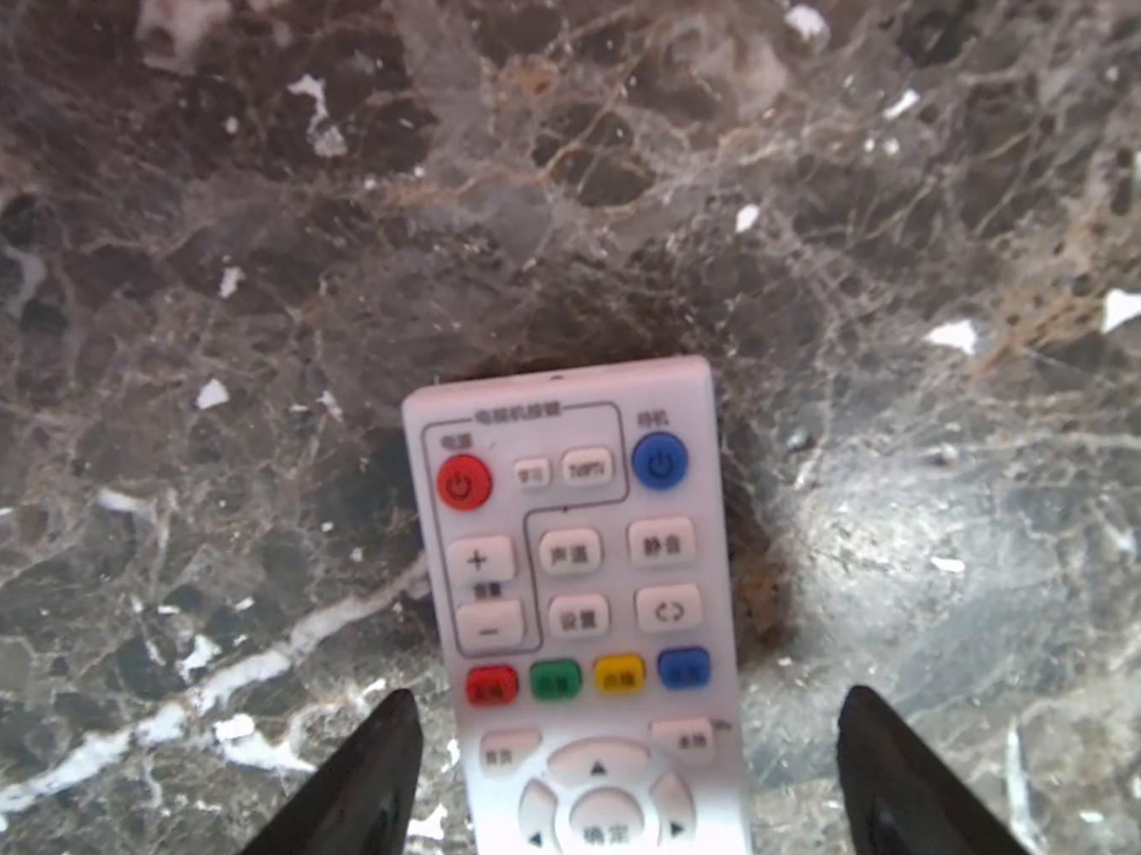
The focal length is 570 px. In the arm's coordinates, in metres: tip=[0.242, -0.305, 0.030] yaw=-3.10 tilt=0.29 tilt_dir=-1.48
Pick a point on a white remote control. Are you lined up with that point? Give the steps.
White remote control: at (569, 500)
Spot straight below the gripper: (618, 712)
Gap right in the image ≈ -0.008 m
Gap up in the image ≈ 0.034 m
Image right, in the arm's axes = (cos(yaw), sin(yaw)) = (cos(-3.10), sin(-3.10)) = (-0.999, -0.042)
Image up, in the arm's axes = (-sin(yaw), cos(yaw)) = (0.042, -0.999)
Move = gap right × image right + gap up × image up = -0.008 × (-0.999, -0.042) + 0.034 × (0.042, -0.999) = (0.009, -0.034) m
New position = tip + move = (0.242, -0.305) + (0.009, -0.034) = (0.251, -0.339) m
Distance to move = √(0.009² + (-0.034)²) = 0.035 m
Lined up (within 0.02 m)? 0.035 ≥ 0.02, so no
